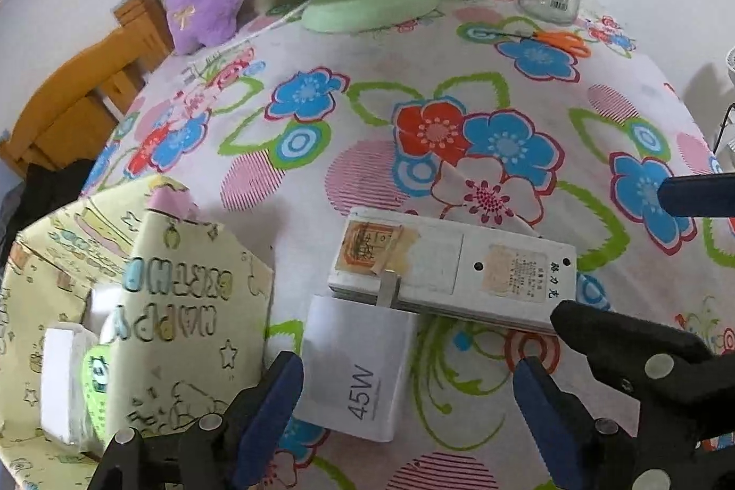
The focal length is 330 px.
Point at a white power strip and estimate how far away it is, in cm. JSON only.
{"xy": [460, 270], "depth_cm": 15.2}
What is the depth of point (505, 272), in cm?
15.0
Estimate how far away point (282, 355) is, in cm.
10.8
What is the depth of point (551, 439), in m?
0.079
